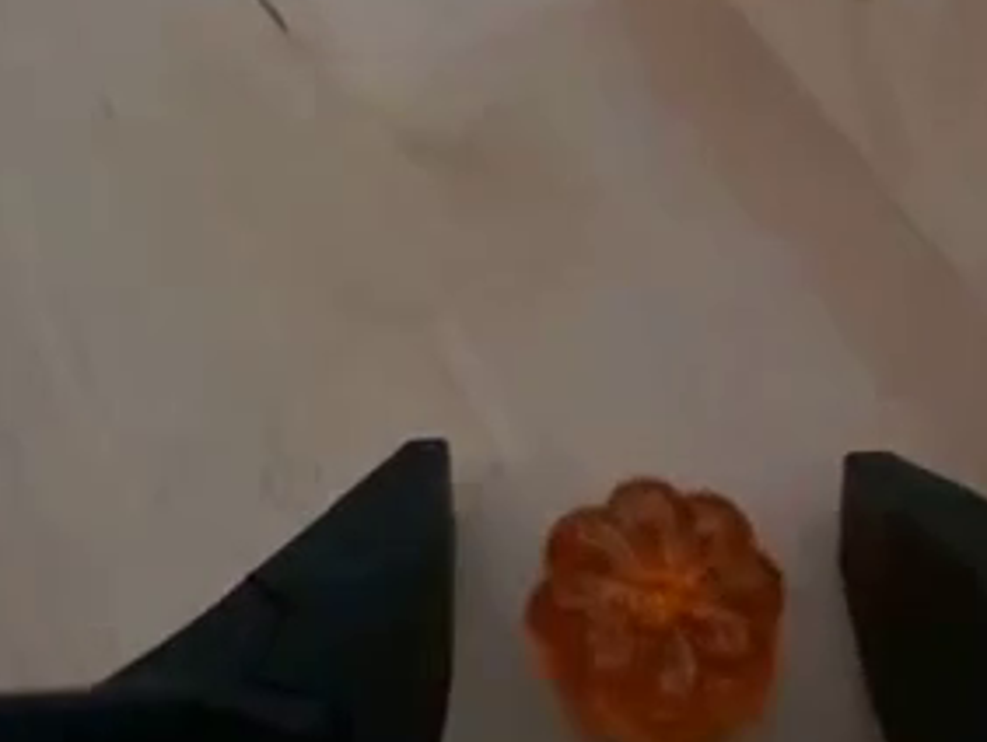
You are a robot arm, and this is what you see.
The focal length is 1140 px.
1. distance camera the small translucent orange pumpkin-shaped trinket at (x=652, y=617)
About 0.102 m.
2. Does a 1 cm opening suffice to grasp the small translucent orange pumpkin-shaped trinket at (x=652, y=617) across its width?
No.
